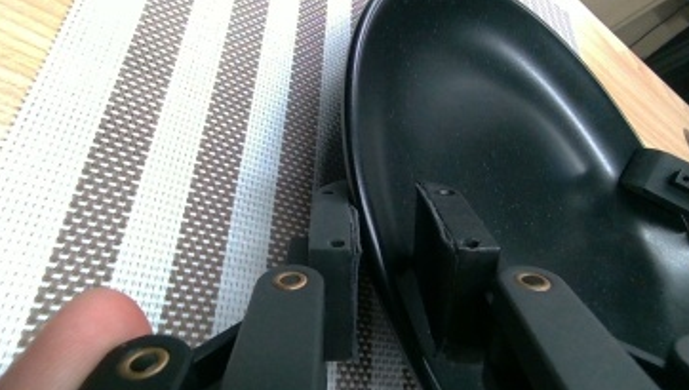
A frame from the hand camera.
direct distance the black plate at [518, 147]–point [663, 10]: 1853 millimeters
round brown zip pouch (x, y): Can't see any round brown zip pouch
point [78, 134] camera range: 92 millimeters
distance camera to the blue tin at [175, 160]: Not in view
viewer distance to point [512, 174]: 182 millimeters
